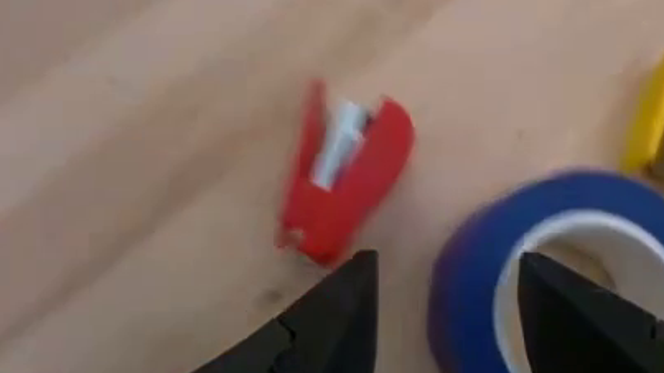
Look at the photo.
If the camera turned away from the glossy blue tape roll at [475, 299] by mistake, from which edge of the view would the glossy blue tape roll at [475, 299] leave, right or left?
right
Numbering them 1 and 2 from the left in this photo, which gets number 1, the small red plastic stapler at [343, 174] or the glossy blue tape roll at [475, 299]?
the small red plastic stapler
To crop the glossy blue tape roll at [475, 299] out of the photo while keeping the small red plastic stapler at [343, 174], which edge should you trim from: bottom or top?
bottom
